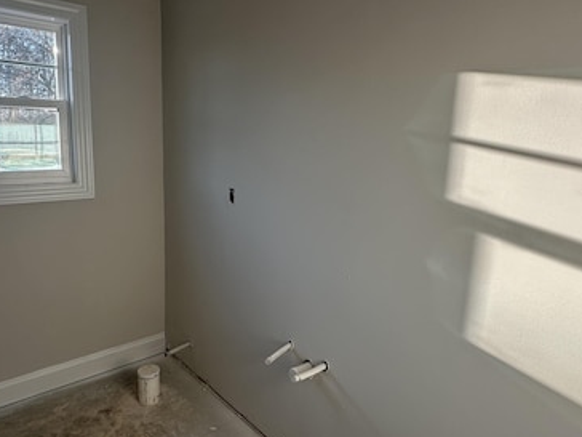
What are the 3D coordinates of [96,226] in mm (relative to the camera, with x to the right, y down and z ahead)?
(-1186, 44, 2331)

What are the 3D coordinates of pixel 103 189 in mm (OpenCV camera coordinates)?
(-1140, -177, 2312)

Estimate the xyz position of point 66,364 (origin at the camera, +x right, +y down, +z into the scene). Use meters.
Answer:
(-1.36, 0.87, 2.33)

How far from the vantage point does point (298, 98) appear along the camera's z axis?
165 centimetres

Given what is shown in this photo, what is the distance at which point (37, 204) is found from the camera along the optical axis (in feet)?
6.84

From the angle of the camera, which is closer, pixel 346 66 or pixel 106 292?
pixel 346 66

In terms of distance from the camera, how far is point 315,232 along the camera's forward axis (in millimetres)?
1669

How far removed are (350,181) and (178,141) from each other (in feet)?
4.28

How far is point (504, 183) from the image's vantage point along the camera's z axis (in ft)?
3.76

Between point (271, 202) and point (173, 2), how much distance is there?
1395 millimetres

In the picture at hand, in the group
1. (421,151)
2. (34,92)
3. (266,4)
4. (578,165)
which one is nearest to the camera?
(578,165)

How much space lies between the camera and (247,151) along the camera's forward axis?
1927mm

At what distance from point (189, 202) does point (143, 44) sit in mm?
1004

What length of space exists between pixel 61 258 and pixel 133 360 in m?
0.87

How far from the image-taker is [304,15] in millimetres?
1582

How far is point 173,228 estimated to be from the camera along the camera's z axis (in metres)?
2.55

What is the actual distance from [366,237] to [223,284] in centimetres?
102

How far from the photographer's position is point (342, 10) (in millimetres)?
1456

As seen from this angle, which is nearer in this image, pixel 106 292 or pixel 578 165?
pixel 578 165

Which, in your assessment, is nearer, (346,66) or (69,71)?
(346,66)

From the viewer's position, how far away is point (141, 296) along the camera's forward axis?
2.61 metres

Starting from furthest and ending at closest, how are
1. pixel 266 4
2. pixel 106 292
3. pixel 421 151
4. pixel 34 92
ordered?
pixel 106 292
pixel 34 92
pixel 266 4
pixel 421 151

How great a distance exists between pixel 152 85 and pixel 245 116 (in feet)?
2.89
